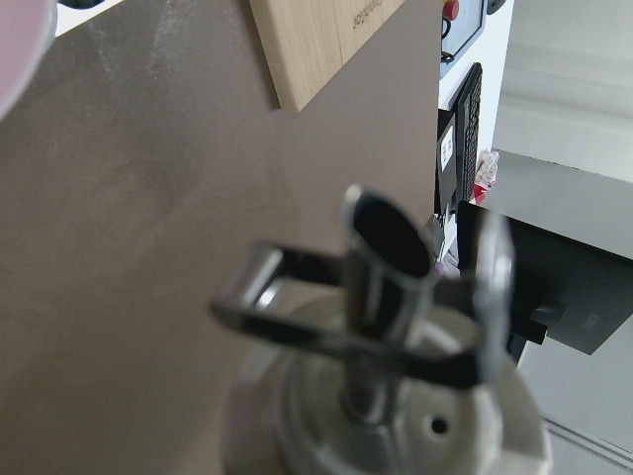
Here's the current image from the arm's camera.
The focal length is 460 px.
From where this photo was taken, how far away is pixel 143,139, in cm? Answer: 25.1 cm
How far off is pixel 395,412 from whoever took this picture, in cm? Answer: 19.2 cm
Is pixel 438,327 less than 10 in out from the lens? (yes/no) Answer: yes
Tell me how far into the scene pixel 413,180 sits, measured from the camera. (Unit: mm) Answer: 646 mm
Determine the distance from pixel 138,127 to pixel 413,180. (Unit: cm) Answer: 46.3 cm
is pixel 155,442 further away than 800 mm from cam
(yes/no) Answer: no
